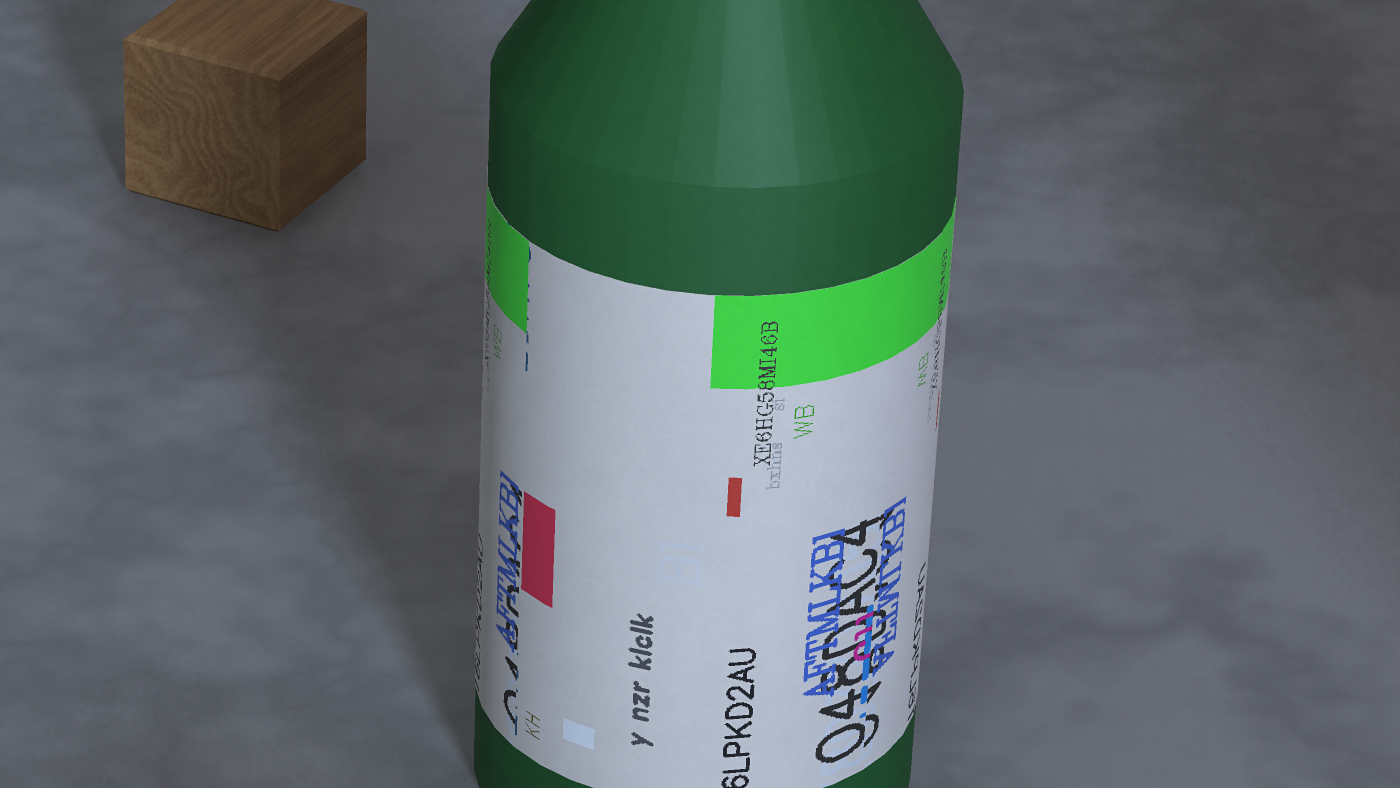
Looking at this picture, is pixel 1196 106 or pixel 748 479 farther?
pixel 1196 106

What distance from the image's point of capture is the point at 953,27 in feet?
3.146

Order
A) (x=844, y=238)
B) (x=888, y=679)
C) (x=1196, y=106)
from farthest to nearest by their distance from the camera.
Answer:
(x=1196, y=106) → (x=888, y=679) → (x=844, y=238)

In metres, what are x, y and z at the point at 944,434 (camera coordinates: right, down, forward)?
(0.041, 0.007, 0.824)

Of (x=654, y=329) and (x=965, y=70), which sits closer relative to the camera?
(x=654, y=329)

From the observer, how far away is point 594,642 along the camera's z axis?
0.692 m

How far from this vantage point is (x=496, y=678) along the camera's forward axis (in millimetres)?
712

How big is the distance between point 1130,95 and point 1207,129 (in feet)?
0.062

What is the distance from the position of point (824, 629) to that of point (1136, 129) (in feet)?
0.837

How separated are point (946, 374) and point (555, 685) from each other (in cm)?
16.1

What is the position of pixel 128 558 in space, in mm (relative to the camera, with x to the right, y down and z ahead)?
(-90, 26, 779)

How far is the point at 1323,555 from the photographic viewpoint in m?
0.796

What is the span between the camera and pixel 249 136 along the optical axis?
0.867 m

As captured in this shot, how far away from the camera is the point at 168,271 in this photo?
0.861 metres

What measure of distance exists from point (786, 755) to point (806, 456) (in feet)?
0.162

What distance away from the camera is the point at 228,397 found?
0.824m

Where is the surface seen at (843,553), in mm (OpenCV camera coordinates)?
(20, 22, 687)

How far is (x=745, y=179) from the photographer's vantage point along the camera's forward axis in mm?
651

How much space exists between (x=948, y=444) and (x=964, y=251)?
68mm

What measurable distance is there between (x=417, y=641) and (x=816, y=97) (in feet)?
0.479

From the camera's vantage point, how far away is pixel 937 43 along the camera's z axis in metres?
0.676

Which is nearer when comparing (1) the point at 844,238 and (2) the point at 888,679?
(1) the point at 844,238

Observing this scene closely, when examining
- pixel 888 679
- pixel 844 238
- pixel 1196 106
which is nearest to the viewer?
pixel 844 238
